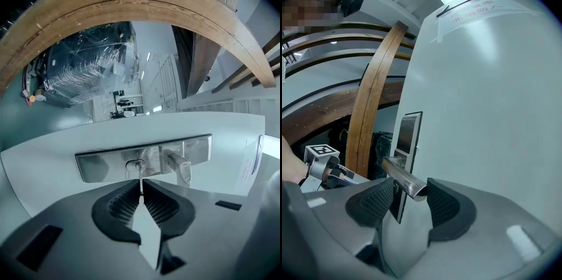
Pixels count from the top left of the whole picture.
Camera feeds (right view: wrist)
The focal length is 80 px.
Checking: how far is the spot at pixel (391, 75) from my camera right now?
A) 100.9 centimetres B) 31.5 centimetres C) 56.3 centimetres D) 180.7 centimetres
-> D
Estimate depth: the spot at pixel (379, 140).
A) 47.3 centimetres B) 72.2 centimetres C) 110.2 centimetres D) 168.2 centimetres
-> C
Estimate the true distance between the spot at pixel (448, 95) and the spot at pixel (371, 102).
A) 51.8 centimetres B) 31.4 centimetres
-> A
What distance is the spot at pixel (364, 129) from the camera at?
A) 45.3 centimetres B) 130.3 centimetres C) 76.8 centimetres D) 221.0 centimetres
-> A
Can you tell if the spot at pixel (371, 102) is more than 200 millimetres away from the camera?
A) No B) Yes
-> B
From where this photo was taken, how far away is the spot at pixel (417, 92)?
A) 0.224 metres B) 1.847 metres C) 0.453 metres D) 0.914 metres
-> A
